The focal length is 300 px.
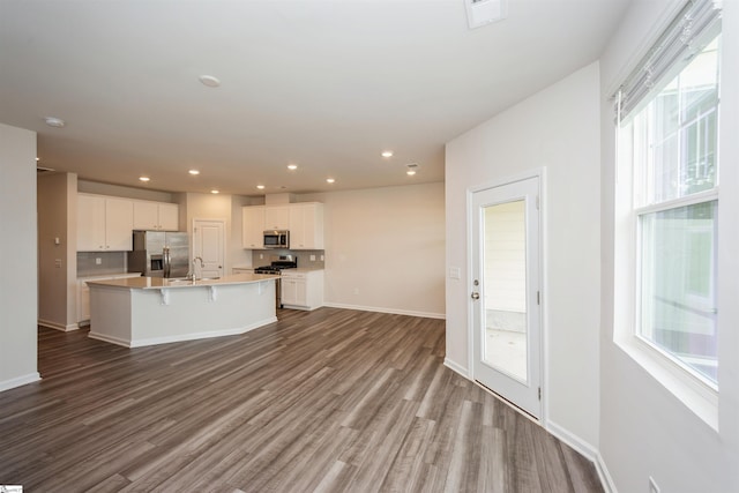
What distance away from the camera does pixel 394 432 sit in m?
2.28

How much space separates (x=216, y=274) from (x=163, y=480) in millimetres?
5814

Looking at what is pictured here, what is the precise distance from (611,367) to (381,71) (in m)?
2.39

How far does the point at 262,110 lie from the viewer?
8.81ft

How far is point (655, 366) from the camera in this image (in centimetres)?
138

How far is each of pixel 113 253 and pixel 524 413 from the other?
24.6ft

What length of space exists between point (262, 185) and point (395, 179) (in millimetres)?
2733

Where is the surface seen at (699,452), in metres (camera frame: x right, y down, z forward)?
(1.11, 0.70, 1.01)

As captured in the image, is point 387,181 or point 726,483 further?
point 387,181

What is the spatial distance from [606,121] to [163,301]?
17.7 feet

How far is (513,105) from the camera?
8.52 feet

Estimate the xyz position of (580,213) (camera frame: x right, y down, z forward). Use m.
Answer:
(1.46, -0.23, 2.06)

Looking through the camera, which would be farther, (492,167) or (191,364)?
(191,364)

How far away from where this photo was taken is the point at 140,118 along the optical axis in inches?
112

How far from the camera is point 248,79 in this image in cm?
217

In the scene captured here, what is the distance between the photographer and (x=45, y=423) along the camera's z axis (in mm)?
2385

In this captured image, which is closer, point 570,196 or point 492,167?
point 570,196

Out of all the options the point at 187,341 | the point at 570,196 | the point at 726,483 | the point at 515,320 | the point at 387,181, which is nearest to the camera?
the point at 726,483

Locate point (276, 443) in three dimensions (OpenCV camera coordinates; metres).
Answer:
(-0.67, 1.43, 2.15)

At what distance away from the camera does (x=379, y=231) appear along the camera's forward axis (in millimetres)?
6375

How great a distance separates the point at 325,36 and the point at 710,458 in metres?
2.45

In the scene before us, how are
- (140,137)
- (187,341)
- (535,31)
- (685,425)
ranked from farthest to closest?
(187,341) → (140,137) → (535,31) → (685,425)

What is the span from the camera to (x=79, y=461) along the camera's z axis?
1.97 metres
